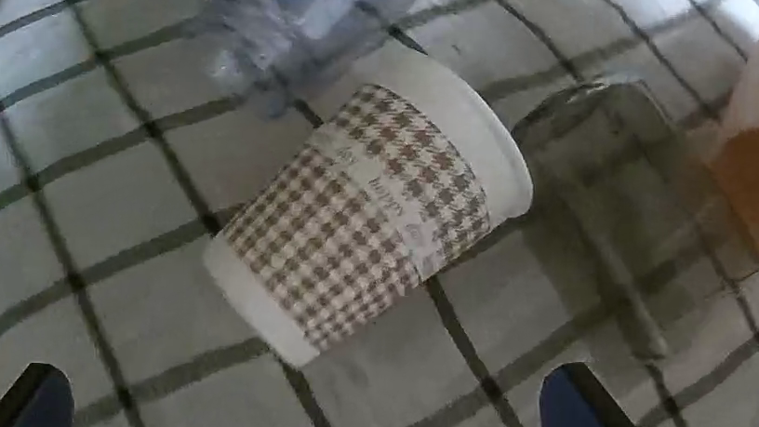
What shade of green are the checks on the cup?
They're brown, not green.
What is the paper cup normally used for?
Holding drinks
What is the distance between the camera and the houndstooth paper cup at 367,207?
~16.3 cm.
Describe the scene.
A white paper cup with a brown checked pattern lies on its side on a pale surface with a grid of dark lines. Clear, transparent items are beside it and at the top, and something orange is partly visible at the right edge. Two dark gripper tips show at the bottom.
